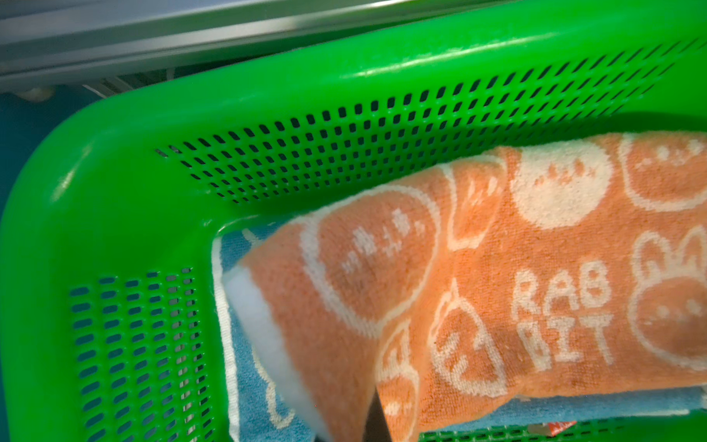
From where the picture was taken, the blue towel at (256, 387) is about 7.0 inches away.
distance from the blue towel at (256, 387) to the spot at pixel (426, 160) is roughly 7.3 inches
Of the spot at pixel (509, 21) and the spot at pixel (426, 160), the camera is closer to the spot at pixel (509, 21).
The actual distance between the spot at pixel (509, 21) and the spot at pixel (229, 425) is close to 10.4 inches.
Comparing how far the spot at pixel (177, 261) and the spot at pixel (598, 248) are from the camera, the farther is the spot at pixel (177, 261).
